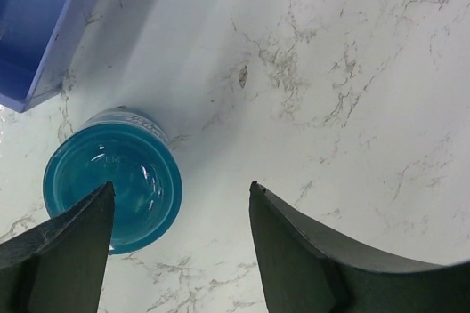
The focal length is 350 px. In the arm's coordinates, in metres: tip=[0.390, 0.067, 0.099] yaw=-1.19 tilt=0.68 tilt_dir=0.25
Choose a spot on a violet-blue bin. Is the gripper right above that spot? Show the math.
Violet-blue bin: at (1, 3)
Going straight down, the gripper lands at: (177, 183)
Offset right in the image: about -0.097 m
Offset up in the image: about 0.092 m
Image right, in the arm's axes = (cos(yaw), sin(yaw)) = (cos(-1.19), sin(-1.19)) = (0.372, -0.928)
Image up, in the arm's axes = (-sin(yaw), cos(yaw)) = (0.928, 0.372)
Move = offset right * image right + offset up * image up = -0.097 * (0.372, -0.928) + 0.092 * (0.928, 0.372) = (0.049, 0.124) m
Target = tip + move = (0.390, 0.067) + (0.049, 0.124) = (0.439, 0.191) m
Length of the move = sqrt(0.049^2 + 0.124^2) = 0.133 m
Lined up (within 0.02 m)? 0.133 >= 0.02, so no
